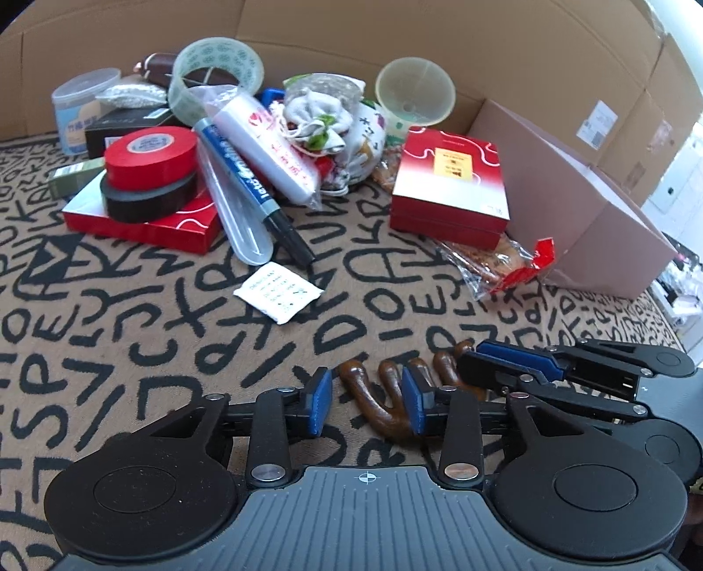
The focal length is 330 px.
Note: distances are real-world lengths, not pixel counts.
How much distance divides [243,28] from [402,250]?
32.7 cm

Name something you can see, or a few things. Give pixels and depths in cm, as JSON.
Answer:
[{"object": "red gift box", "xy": [451, 175], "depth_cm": 28.3}, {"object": "pink carton", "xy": [571, 197], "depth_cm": 27.3}, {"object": "white sachet", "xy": [277, 292], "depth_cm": 19.7}, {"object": "snack packet", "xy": [497, 263], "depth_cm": 28.1}, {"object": "marker", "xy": [246, 175], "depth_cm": 20.5}, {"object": "funnel", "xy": [415, 92], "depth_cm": 33.8}]

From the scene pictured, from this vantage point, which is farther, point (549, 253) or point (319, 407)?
point (549, 253)

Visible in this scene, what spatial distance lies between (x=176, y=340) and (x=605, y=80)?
0.69m

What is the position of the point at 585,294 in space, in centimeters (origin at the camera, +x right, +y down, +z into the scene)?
(27.6, -0.4, 34.4)

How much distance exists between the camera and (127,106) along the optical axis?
9.44 inches

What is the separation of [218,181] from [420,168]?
7.02 inches

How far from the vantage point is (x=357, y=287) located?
0.740ft

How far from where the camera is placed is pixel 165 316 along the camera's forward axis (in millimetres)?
162

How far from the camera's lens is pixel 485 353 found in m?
0.18

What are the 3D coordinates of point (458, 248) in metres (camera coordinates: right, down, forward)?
(0.084, -0.044, 0.285)

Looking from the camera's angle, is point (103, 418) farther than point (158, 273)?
No

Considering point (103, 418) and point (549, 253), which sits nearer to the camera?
point (103, 418)

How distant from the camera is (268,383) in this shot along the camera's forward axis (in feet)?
0.52

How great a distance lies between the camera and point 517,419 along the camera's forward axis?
0.269ft

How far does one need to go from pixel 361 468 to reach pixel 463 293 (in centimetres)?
21.7

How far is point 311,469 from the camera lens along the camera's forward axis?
63mm

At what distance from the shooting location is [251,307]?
0.19 meters
